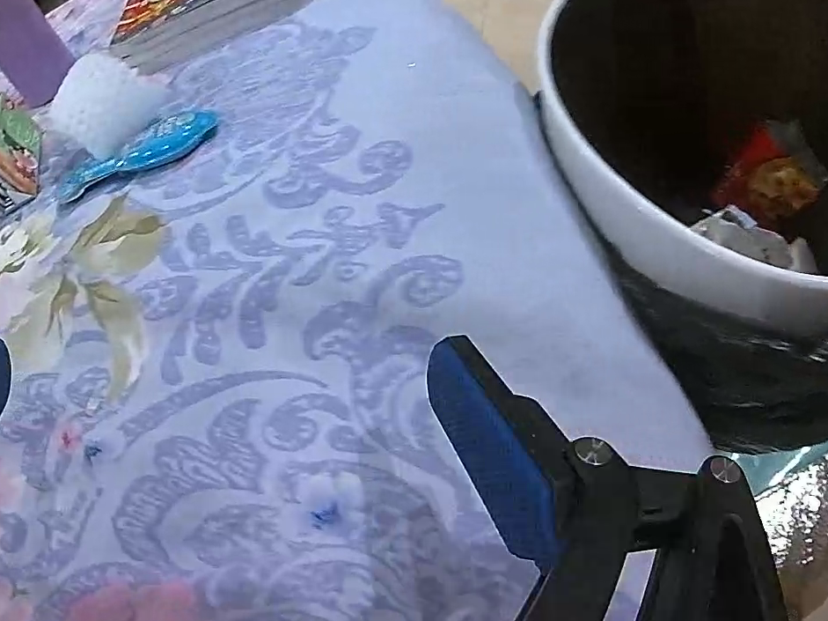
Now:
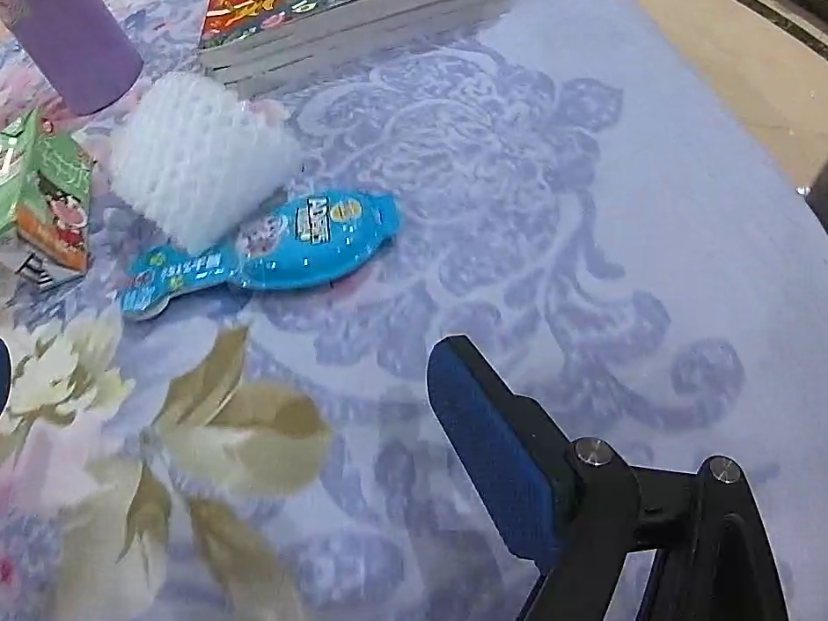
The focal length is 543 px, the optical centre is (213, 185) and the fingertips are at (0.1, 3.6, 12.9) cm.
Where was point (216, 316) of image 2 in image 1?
[111, 192]
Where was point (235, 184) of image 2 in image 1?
[128, 117]
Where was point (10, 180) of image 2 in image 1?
out of view
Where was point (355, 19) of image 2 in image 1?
[212, 14]
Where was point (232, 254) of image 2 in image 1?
[121, 154]
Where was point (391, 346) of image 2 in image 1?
[201, 183]
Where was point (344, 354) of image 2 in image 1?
[178, 192]
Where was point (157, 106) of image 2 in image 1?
[78, 74]
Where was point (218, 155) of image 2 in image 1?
[117, 101]
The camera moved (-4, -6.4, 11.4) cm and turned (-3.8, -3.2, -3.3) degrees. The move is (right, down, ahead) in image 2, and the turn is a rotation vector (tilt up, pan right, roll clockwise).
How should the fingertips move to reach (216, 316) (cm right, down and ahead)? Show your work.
In image 1: (111, 192)
Lens distortion: small
With the camera's turn undone = (111, 192) rotated by (3.8, 3.2, 3.3) degrees = (143, 151)
Disparity in y = 151 - 316 = -165 px
Pixels from centre = 151 - 185 = -34 px
Depth = (focal length * move down - pixels from centre * move ahead) / disparity = (543 * (-6.4) - (-34) * 11.4) / (-165) = (-3475.2 - (-387.6)) / (-165) = -3087.6 / (-165) = 18.7 cm
Right of the camera = (x - centre x) * depth / focal length = (216 - 213) * 18.7 / 543 = 0.1 cm
Down from the camera = (y - centre y) * depth / focal length = (316 - 185) * 18.7 / 543 = 4.5 cm
From the fingertips = (right, down, depth) - fingertips = (0.1, 4.5, 18.7) - (0.1, 3.6, 12.9) = (0.0, 0.9, 5.8) cm
Between the fingers? no
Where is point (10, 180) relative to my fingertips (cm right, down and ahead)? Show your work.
In image 1: out of view, so can't triangulate
Depth: about 24.6 cm
Right of the camera: about -9.7 cm
Down from the camera: about -0.3 cm
From the fingertips = (right, down, depth) - fingertips = (-9.7, -0.3, 24.6) - (0.1, 3.6, 12.9) = (-9.8, -3.9, 11.7) cm
Between the fingers? no
